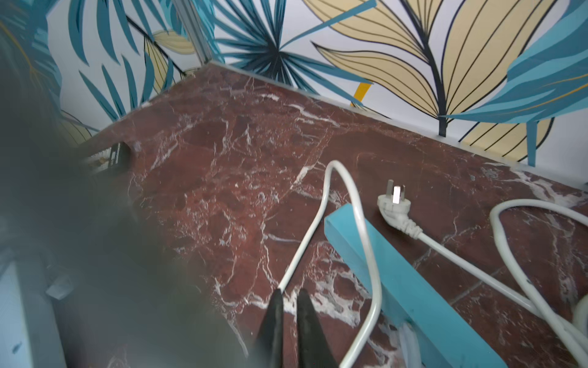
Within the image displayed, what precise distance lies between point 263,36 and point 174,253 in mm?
441

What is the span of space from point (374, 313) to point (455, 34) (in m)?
0.32

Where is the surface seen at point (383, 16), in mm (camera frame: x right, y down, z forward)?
(136, -221, 295)

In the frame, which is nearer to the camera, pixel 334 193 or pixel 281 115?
pixel 334 193

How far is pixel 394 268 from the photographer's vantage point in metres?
0.18

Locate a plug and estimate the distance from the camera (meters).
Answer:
(394, 204), 0.238 meters

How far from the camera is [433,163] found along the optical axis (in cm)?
29.2

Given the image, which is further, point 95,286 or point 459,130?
point 459,130

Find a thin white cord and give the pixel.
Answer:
(321, 216)

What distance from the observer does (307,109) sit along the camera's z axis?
40.4cm

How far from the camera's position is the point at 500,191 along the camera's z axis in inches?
10.05

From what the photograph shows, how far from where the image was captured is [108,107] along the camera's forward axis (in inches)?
21.12

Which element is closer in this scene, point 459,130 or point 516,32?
point 516,32

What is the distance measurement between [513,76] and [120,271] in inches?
21.32

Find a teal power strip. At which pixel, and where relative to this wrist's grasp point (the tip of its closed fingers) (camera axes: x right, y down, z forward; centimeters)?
[413, 293], offset (10.0, 3.4, 7.2)

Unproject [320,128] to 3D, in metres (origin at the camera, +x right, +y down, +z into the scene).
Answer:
(0.056, -0.087, 0.368)

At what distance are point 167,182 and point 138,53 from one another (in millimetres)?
412

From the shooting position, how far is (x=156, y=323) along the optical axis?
0.748 feet

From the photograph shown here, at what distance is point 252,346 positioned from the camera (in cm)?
20.3

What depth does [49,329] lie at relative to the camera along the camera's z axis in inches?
8.70
